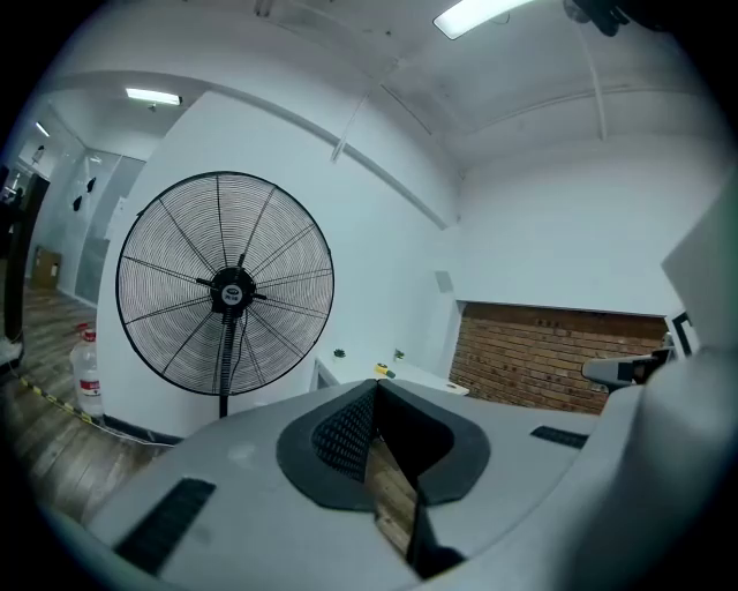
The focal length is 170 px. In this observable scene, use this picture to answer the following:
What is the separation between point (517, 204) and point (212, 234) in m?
2.093

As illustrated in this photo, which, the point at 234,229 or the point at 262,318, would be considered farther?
the point at 262,318

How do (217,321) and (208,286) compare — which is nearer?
(208,286)

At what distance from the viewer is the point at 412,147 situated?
4.079 feet

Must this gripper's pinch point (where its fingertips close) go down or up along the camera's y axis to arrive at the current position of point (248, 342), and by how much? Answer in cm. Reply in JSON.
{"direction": "down", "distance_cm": 11.9}

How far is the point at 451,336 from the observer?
4.998 ft

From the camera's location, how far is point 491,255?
1.332 metres

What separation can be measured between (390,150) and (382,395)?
1572 millimetres

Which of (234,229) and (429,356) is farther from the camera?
(429,356)

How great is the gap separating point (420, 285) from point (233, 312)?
1315mm

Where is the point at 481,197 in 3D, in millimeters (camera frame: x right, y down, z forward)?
(1153, -1033, 1496)

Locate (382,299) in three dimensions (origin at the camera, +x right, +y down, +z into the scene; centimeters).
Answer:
(8.1, 2.0, 122.8)

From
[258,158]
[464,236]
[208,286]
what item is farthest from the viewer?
[464,236]

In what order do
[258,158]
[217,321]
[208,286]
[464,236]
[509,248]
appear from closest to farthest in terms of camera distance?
[208,286], [217,321], [258,158], [509,248], [464,236]

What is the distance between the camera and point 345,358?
106.5 centimetres

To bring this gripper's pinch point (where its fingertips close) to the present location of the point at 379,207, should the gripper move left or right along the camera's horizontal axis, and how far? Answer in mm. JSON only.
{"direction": "right", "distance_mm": 57}

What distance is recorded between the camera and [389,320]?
127.4cm

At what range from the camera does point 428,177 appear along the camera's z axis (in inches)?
53.98

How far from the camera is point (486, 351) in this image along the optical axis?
4.336 feet

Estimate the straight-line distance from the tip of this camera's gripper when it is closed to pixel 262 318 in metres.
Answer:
0.628

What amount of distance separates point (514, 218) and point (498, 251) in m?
0.349

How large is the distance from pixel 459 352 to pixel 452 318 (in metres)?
0.347

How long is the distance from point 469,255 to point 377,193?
101.3 centimetres

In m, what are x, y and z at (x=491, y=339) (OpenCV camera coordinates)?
(1.047, 0.374, 1.311)

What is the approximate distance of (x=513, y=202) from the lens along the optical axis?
122.7 centimetres

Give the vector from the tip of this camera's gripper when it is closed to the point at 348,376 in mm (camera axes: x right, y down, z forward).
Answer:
(-115, 337, 690)

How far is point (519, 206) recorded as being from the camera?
1.184 meters
